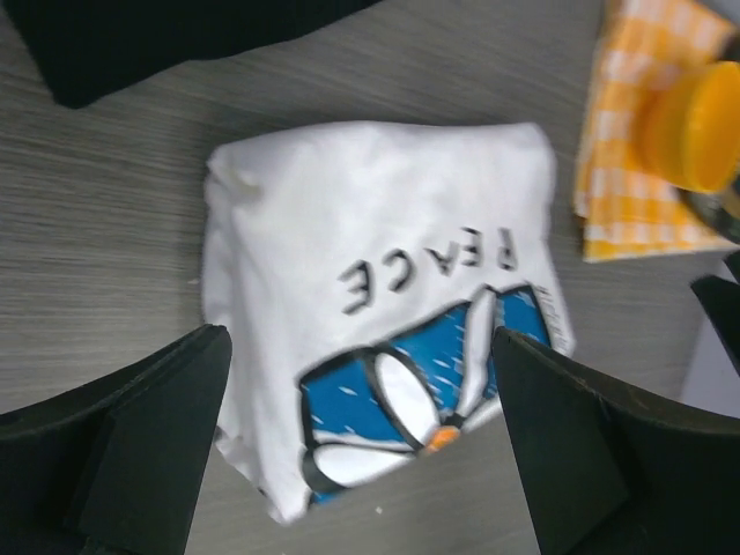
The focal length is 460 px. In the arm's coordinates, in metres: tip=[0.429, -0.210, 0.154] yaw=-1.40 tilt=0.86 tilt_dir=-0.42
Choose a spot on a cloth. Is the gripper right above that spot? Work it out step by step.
Cloth: pixel (371, 251)
Spot straight below the gripper: (268, 289)
Error right in the picture ≈ 0.061 m
Error up in the picture ≈ 0.014 m
Picture right, in the arm's axes = (cos(yaw), sin(yaw)) = (cos(-1.40), sin(-1.40)) = (0.170, -0.985)
Picture up, in the arm's axes = (-sin(yaw), cos(yaw)) = (0.985, 0.170)
Move = error right × picture right + error up × picture up = 0.061 × (0.170, -0.985) + 0.014 × (0.985, 0.170) = (0.024, -0.058) m
Goal = tip + move = (0.429, -0.210) + (0.024, -0.058) = (0.453, -0.268) m
Length of the move = √(0.024² + (-0.058)²) = 0.063 m
Lined up (within 0.02 m)? 0.063 ≥ 0.02, so no
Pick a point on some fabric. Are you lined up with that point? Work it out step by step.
Fabric: pixel (94, 49)
Spot straight below the gripper: (268, 289)
Error right in the picture ≈ -0.063 m
Error up in the picture ≈ 0.098 m
Picture right, in the arm's axes = (cos(yaw), sin(yaw)) = (cos(-1.40), sin(-1.40)) = (0.170, -0.985)
Picture up, in the arm's axes = (-sin(yaw), cos(yaw)) = (0.985, 0.170)
Move = error right × picture right + error up × picture up = -0.063 × (0.170, -0.985) + 0.098 × (0.985, 0.170) = (0.086, 0.079) m
Goal = tip + move = (0.429, -0.210) + (0.086, 0.079) = (0.515, -0.131) m
Length of the move = √(0.086² + 0.079²) = 0.117 m
Lined up (within 0.02 m)? 0.117 ≥ 0.02, so no
